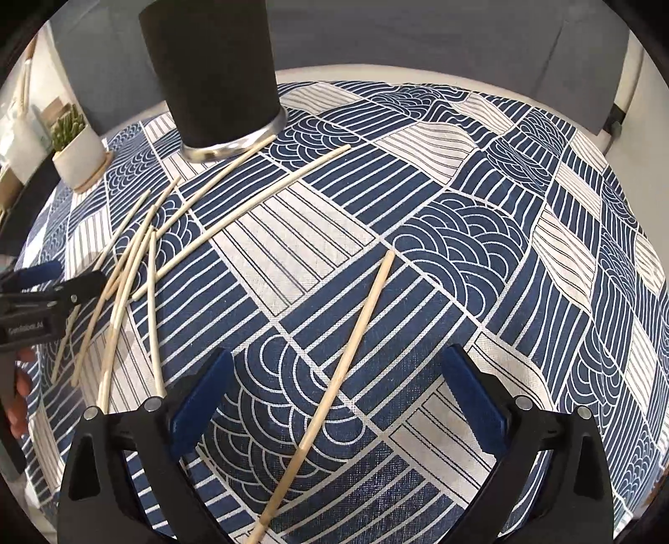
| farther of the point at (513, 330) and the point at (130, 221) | the point at (130, 221) |
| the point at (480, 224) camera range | 148mm |
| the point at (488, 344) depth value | 113mm |
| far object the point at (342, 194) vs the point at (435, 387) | the point at (342, 194) |
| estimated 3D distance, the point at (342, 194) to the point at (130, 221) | 180mm |
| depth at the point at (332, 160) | 182mm |
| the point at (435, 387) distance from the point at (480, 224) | 109mm |
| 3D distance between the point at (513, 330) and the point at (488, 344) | 20mm |
